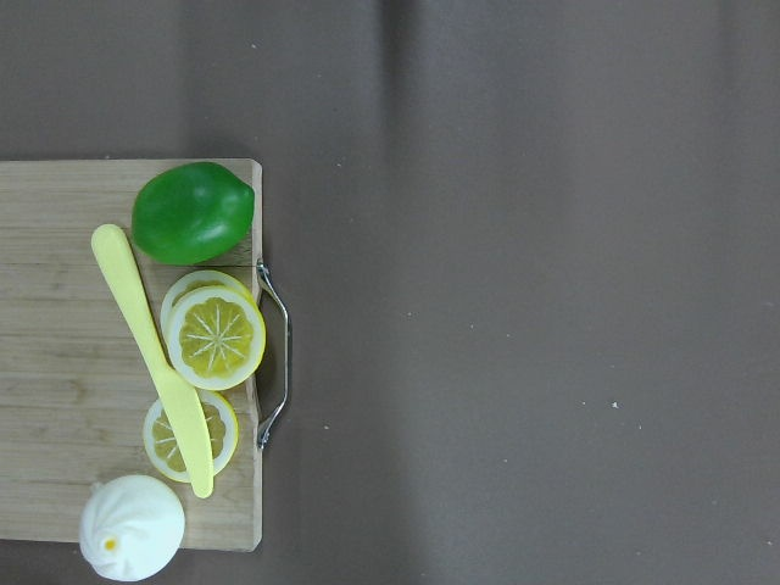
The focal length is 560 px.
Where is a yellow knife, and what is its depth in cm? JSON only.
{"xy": [112, 250], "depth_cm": 33.7}
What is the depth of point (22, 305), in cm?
35.0
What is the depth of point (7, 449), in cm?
35.2
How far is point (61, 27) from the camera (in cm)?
36.1
